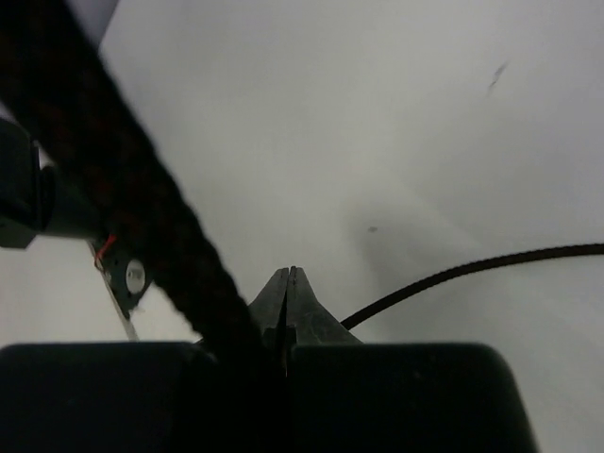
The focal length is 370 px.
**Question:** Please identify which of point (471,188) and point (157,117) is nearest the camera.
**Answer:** point (471,188)

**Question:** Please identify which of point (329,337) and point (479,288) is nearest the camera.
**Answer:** point (329,337)

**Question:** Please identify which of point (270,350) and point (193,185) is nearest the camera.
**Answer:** point (270,350)

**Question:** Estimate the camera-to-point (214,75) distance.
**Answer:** 11.5 inches

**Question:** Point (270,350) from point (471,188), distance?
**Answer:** 5.0 inches

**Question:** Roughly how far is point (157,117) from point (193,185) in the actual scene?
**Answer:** 3.8 inches

